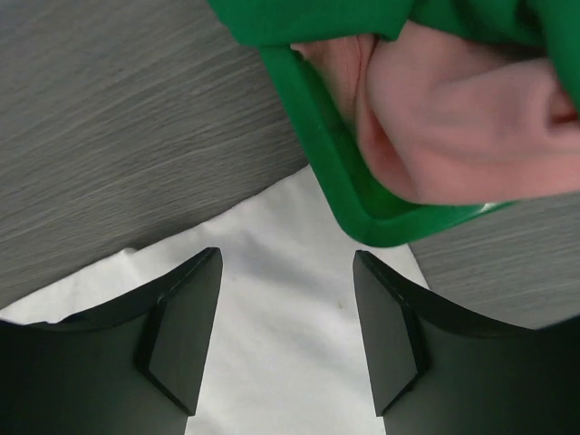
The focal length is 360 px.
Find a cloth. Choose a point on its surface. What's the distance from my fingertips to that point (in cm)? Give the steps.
Where the fingertips would meet: pixel (284, 260), depth ≈ 14.9 cm
Cloth: pixel (459, 122), depth ≈ 10.8 cm
Ahead = object depth − fingertip depth = 10.8 − 14.9 = -4.1 cm
Right of the fingertips ≈ 5.4 cm
Down from the fingertips ≈ -4.7 cm
Total distance = √(ahead² + right² + down²) = √((-4.1)² + 5.4² + (-4.7)²) = 8.2 cm
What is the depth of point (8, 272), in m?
0.265
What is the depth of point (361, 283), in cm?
14.1
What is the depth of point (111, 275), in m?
0.240
